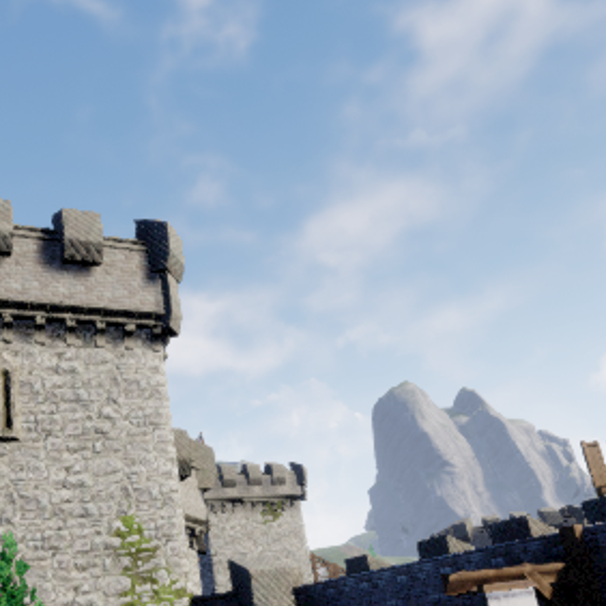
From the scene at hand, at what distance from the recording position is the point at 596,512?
60.0 ft

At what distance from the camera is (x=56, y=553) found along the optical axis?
17.8 m

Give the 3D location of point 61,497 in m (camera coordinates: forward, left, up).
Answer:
(18.60, 7.04, -5.66)

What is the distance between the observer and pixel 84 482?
19.2 metres

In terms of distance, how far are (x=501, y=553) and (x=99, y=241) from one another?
15084 millimetres

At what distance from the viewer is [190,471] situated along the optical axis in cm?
2548

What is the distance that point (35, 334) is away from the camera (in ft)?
67.3

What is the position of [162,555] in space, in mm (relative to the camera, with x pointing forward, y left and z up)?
(19491, 4207, -7619)

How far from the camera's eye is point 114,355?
21813mm

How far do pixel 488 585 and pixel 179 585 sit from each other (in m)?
10.9

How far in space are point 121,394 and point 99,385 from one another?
0.75 metres

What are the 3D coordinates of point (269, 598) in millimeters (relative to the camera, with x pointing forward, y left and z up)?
(18868, 931, -8479)

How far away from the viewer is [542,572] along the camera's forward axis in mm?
12956

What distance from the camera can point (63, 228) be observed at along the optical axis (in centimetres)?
2195

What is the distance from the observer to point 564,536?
13.8m
